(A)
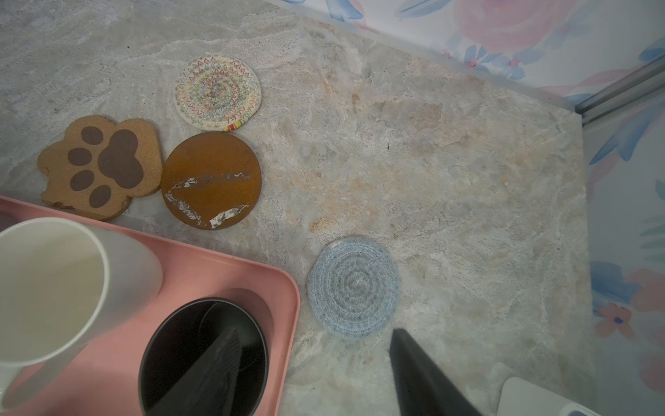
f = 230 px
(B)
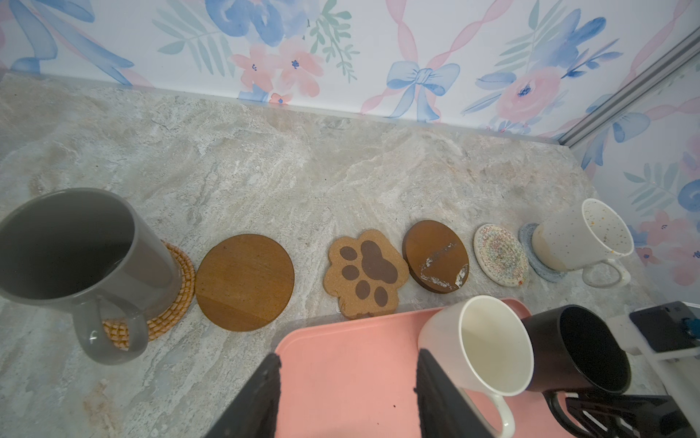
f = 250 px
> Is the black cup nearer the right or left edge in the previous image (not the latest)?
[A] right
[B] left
B
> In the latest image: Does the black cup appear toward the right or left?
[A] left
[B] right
B
